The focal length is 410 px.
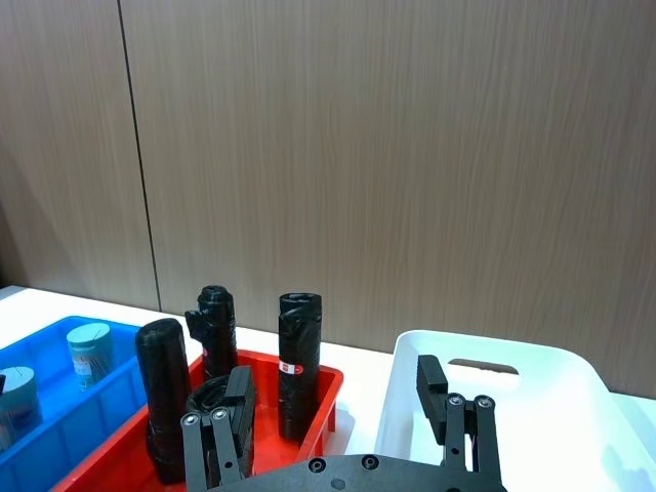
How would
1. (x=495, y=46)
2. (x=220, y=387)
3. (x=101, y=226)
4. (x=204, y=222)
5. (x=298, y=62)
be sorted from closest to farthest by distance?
(x=220, y=387)
(x=495, y=46)
(x=298, y=62)
(x=204, y=222)
(x=101, y=226)

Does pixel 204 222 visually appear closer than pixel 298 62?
No

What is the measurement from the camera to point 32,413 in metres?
0.424

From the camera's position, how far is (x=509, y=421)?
46.1 cm

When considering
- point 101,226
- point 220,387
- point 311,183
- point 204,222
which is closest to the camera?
point 220,387

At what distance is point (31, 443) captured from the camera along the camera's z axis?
359 millimetres

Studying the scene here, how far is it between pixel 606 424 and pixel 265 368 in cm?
34.7

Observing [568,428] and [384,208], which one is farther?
[384,208]

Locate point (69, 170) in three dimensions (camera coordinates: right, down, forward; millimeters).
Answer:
(-454, -134, 707)

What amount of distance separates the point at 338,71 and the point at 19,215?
0.679m

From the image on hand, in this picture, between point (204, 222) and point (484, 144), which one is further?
point (204, 222)

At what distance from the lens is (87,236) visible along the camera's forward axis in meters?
0.739

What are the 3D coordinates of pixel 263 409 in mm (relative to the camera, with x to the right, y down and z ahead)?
(-77, 201, 495)

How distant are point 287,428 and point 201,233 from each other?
355mm

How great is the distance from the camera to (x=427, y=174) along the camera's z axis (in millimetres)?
525

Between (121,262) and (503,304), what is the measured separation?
2.119ft

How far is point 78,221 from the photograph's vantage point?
734mm

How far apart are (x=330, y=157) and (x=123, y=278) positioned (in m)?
0.461

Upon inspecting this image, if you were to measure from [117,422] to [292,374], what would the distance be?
21.8 centimetres

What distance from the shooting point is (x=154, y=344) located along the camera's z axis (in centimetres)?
34.9

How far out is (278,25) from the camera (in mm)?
525

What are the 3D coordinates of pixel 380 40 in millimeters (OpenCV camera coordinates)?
(67, -252, 490)

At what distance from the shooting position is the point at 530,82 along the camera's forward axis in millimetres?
452
